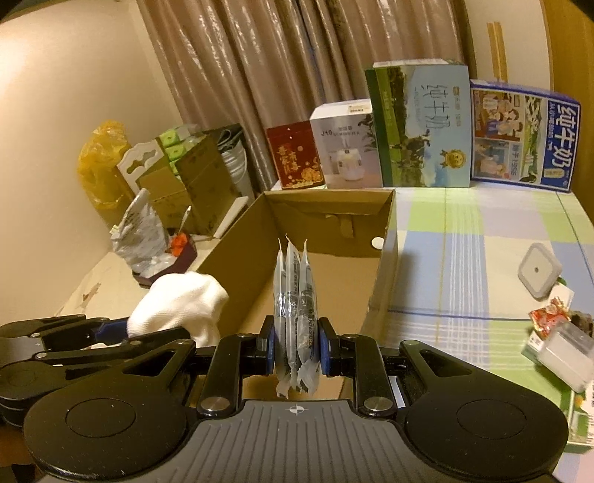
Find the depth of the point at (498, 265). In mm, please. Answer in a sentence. Along the camera's viewing axis, the point at (498, 265) is 364 mm out.
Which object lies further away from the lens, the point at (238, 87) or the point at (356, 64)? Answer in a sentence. Looking at the point at (238, 87) and the point at (356, 64), the one further back is the point at (238, 87).
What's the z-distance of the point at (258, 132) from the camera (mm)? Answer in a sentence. From the viewpoint of this photo, the point at (258, 132) is 1583 mm away.
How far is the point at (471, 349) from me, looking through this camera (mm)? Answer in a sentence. By my estimate, the point at (471, 349) is 291 mm from the camera.
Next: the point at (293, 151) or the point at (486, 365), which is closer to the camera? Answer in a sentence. Looking at the point at (293, 151) and the point at (486, 365), what sits nearer the lens is the point at (486, 365).
